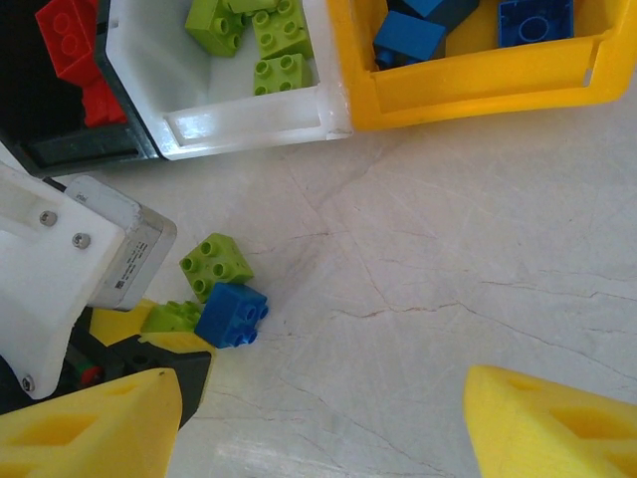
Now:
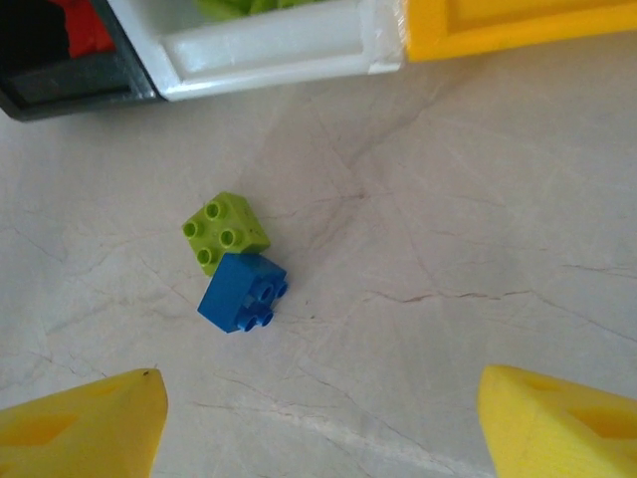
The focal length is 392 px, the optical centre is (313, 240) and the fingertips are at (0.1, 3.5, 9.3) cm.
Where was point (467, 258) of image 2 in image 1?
[410, 280]
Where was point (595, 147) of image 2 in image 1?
[497, 192]
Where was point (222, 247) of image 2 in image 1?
[214, 278]
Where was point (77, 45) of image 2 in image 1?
[91, 117]
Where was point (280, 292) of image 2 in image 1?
[262, 313]
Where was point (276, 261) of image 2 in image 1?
[258, 289]
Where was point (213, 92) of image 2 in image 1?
[206, 153]
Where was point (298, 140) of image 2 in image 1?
[274, 190]
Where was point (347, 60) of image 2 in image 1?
[309, 130]
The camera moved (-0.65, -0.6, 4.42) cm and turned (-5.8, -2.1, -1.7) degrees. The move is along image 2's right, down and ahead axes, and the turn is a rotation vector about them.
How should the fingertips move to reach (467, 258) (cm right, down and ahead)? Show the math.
Same point in image 1: (410, 280)
Lens distortion: small
Without the rotation = (410, 280) rotated by (5.8, 2.1, 1.7) degrees = (424, 243)
Parallax in x = 424 − 467 = -43 px
Pixels from centre = 424 − 313 = 111 px
Depth = (focal length × move right − pixels from centre × move ahead) / parallax = (392 × (-0.65) − 111 × 4.42) / (-43) = (-254.8 − 490.62) / (-43) = -745.42 / (-43) = 17.3 cm
Right of the camera = (x − centre x) × depth / focal length = (467 − 313) × 17.3 / 392 = 6.8 cm
Down from the camera = (y − centre y) × depth / focal length = (258 − 240) × 17.3 / 392 = 0.8 cm
From the fingertips = (right, down, depth) − fingertips = (6.8, 0.8, 17.3) − (0.1, 3.5, 9.3) = (6.7, -2.7, 8.0) cm
Would the fingertips close on that exact spot? no
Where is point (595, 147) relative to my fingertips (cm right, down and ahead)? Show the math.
Same point in image 1: (497, 192)
Lens distortion: small
Without the rotation = (497, 192) rotated by (5.8, 2.1, 1.7) degrees = (520, 156)
Parallax in x = 520 − 595 = -75 px
Pixels from centre = 520 − 313 = 207 px
Depth = (focal length × move right − pixels from centre × move ahead) / parallax = (392 × (-0.65) − 207 × 4.42) / (-75) = (-254.8 − 914.94) / (-75) = -1169.74 / (-75) = 15.6 cm
Right of the camera ≈ 11.4 cm
Down from the camera ≈ -3.7 cm
From the fingertips = (right, down, depth) − fingertips = (11.4, -3.7, 15.6) − (0.1, 3.5, 9.3) = (11.3, -7.2, 6.3) cm
Would the fingertips close on that exact spot? no
